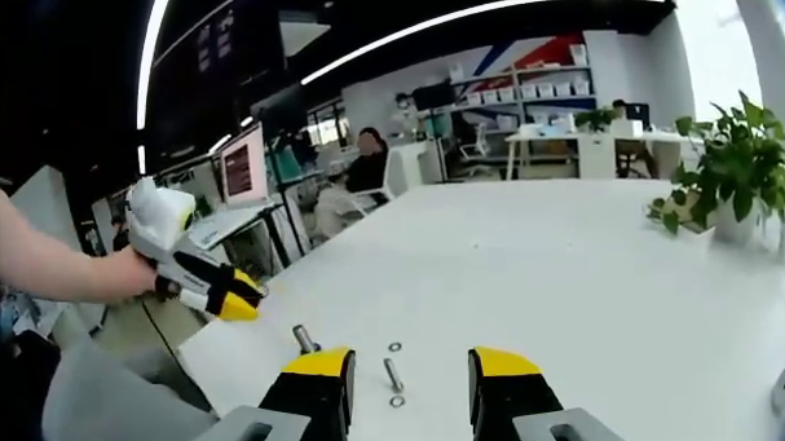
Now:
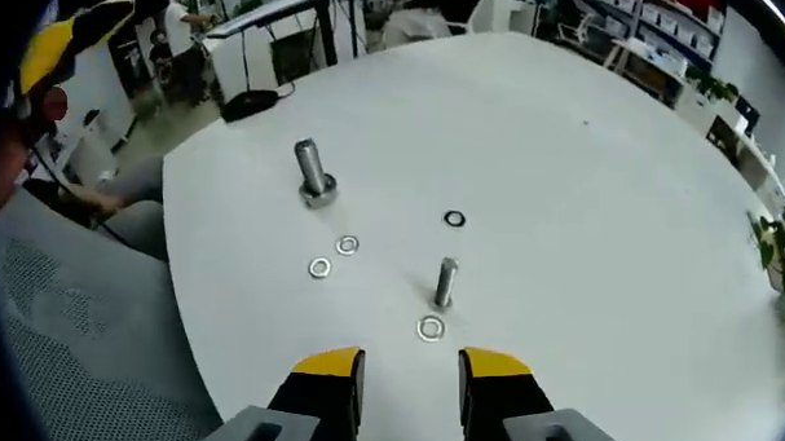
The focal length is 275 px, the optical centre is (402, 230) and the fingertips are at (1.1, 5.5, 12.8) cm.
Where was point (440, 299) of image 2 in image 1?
[396, 385]
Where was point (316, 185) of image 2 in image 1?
[309, 350]
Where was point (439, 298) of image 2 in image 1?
[395, 384]
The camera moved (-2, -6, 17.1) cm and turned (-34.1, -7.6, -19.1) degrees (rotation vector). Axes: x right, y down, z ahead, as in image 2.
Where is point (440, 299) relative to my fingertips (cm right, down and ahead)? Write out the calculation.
Same point in image 1: (396, 385)
Lens distortion: too large to triangulate
Estimated depth: about 17.7 cm
Right of the camera: about 2.5 cm
Down from the camera: about 4.6 cm
Offset = (right, down, depth) - fingertips = (2.5, 4.6, 17.7) - (1.1, 5.5, 12.8) = (1.4, -0.9, 4.9) cm
Between the fingers? no
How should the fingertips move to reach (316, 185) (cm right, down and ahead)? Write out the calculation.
Same point in image 1: (309, 350)
Lens distortion: too large to triangulate
Estimated depth: about 23.6 cm
Right of the camera: about -7.8 cm
Down from the camera: about -4.0 cm
Offset = (right, down, depth) - fingertips = (-7.8, -4.0, 23.6) - (1.1, 5.5, 12.8) = (-8.9, -9.5, 10.8) cm
Between the fingers? no
